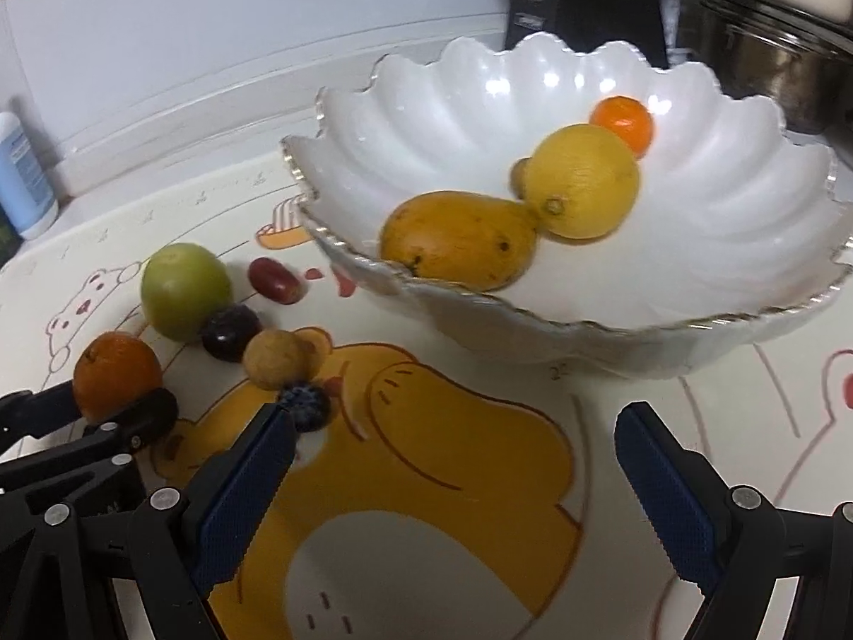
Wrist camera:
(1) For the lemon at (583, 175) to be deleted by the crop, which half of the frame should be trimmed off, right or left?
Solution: Right
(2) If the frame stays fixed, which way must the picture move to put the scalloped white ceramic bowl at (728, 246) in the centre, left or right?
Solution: Left
